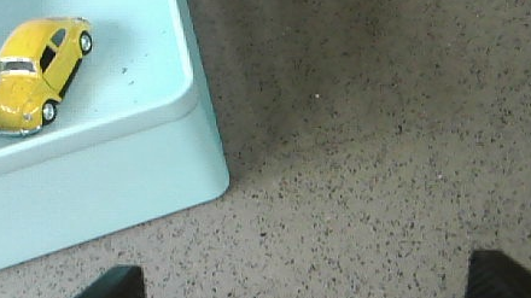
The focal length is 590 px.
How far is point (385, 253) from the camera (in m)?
0.327
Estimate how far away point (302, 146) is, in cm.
38.0
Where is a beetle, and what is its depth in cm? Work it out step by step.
Position in the image: (39, 76)
Edge pixels: (0, 133), (61, 18)
Size in the image = sqrt((61 - 0)^2 + (133 - 18)^2) = 130 px
Physical size ≈ 9.4 cm
Depth = focal length * physical size / size in the image = 590 * 9.4 / 130 = 42.7 cm
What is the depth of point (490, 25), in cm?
41.7
